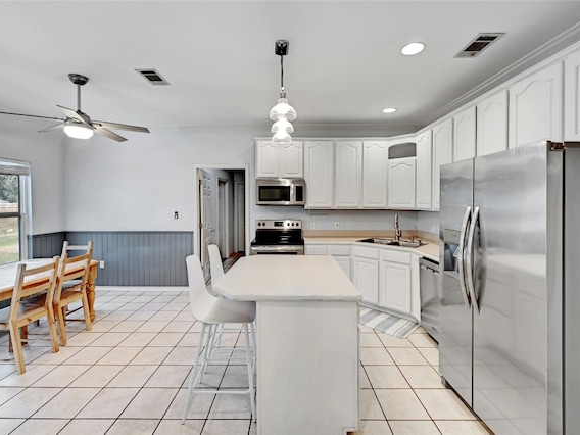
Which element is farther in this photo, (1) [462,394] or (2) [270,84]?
(2) [270,84]

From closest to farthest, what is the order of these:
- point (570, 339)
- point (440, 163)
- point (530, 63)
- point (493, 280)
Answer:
point (570, 339)
point (493, 280)
point (530, 63)
point (440, 163)

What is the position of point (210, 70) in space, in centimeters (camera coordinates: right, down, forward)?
(-69, -127, 307)

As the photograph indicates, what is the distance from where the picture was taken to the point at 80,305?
4.54 meters

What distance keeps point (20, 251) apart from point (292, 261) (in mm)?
3826

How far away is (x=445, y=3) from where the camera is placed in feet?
6.88

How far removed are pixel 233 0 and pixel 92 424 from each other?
271cm

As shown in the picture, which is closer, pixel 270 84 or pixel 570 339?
pixel 570 339

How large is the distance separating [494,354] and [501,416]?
32 cm

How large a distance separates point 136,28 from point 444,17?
6.61 feet

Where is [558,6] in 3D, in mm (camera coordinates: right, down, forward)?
(1626, -1279, 2144)

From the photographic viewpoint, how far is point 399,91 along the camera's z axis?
360 cm

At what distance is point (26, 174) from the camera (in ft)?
15.0

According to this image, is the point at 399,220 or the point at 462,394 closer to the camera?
the point at 462,394

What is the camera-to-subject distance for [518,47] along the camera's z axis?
8.66 ft

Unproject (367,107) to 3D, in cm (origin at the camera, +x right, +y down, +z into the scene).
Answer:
(90, -129, 414)

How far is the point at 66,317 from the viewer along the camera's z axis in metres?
4.08

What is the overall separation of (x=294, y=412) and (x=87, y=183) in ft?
15.5

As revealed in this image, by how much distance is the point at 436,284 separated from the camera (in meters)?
3.14

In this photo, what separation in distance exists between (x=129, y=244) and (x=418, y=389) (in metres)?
4.34

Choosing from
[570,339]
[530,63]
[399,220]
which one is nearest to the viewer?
[570,339]

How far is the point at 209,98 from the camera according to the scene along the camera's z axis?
3.83 meters

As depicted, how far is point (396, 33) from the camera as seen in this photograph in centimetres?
243
